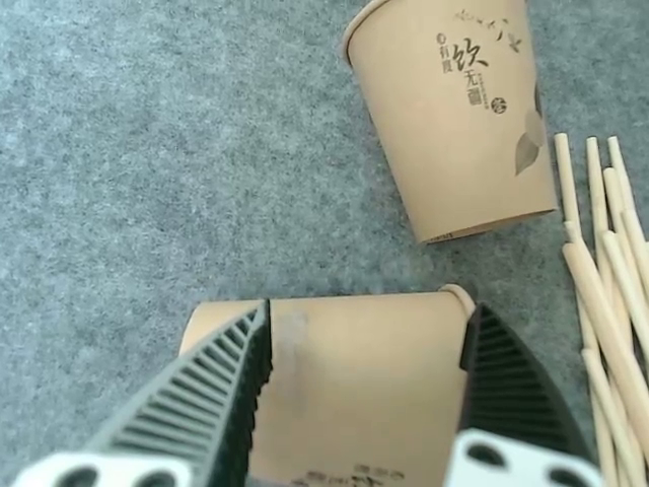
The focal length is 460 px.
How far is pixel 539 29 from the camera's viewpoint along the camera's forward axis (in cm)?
23.5

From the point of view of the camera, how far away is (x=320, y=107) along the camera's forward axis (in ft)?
0.690

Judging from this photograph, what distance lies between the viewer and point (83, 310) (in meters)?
0.184

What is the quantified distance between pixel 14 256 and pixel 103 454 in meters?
0.137

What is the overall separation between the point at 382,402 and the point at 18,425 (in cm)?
14.2

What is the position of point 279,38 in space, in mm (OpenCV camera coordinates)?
(-17, -94, 214)

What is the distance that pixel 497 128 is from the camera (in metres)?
0.149

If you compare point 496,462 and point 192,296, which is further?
point 192,296

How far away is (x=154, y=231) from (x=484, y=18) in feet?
0.475

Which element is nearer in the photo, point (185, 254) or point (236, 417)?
point (236, 417)

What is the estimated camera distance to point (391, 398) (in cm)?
13.0

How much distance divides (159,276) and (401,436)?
114mm

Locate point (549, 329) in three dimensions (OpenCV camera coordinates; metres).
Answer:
(0.103, 0.038, 0.205)

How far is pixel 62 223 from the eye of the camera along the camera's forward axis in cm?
18.8

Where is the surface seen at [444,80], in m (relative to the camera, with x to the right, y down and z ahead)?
(0.042, -0.052, 0.150)

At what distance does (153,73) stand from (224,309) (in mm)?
113

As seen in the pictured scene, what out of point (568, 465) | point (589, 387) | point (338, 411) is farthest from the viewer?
point (589, 387)

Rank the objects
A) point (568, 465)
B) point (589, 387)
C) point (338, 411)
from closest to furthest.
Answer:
point (568, 465)
point (338, 411)
point (589, 387)

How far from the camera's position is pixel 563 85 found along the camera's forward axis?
0.756ft

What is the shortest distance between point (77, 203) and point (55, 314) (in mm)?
45

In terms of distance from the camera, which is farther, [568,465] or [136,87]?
[136,87]

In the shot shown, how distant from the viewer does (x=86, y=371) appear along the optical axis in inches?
7.13

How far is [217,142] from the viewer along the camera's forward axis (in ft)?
0.660
